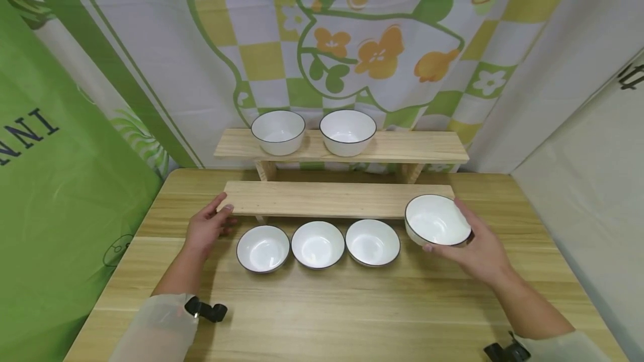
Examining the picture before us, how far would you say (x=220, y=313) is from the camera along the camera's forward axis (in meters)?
0.443

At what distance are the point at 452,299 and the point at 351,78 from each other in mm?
527

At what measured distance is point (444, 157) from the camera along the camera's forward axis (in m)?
0.519

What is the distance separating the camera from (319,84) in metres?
0.476

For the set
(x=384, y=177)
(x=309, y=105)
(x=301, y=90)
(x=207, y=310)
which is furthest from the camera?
(x=384, y=177)

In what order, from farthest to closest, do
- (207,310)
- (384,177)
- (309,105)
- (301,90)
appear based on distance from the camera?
(384,177) > (309,105) > (301,90) > (207,310)

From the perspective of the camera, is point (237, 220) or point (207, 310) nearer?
point (207, 310)

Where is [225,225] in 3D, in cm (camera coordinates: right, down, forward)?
(-22.3, 11.8, 58.3)

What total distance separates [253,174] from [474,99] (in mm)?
590

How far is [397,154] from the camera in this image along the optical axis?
0.522 meters

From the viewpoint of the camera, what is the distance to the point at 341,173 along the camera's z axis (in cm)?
73.2

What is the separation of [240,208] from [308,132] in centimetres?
24.9

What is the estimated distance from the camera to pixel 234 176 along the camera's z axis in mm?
741

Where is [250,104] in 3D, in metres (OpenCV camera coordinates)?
(-0.146, -0.182, 0.524)

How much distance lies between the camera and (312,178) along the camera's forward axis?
74.7 cm

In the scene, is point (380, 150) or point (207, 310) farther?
point (380, 150)

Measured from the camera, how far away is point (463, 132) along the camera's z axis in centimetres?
58.0

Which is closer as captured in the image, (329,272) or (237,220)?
(329,272)

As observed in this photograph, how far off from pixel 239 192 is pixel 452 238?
48.0 centimetres

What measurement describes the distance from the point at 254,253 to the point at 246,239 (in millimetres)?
37

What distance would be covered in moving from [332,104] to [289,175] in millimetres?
303

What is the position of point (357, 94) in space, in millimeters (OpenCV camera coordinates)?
(83, -201, 508)

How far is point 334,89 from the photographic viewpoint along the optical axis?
481 millimetres
